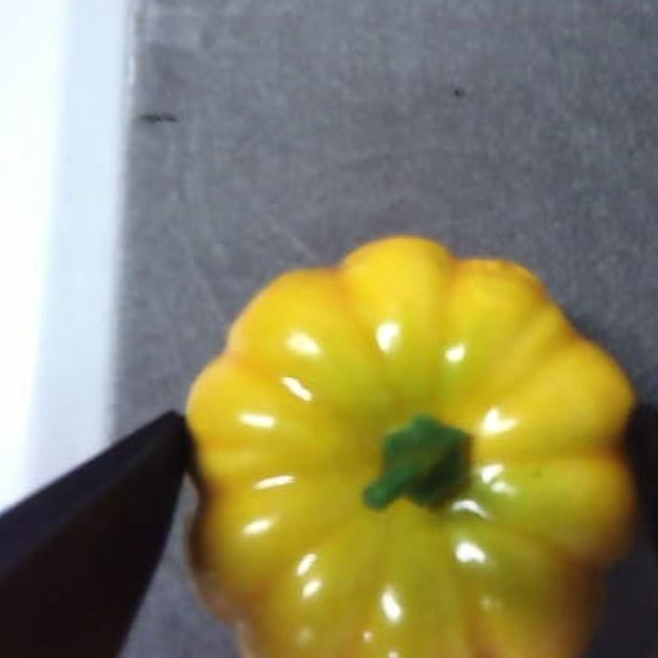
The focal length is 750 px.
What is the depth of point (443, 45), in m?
0.193
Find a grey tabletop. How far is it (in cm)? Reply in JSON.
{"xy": [495, 107], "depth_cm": 18.8}
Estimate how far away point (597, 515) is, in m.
0.106
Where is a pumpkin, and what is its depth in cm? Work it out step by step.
Position in the image: (415, 510)
Edge pixels: (196, 446), (620, 446)
Size in pixels = 620 - 196 = 424 px
Real size ≈ 6.3 cm
Distance from the camera = focal length · real size / size in pixels = 750 · 6.3 / 424 = 11.1 cm
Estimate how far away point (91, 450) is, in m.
0.168
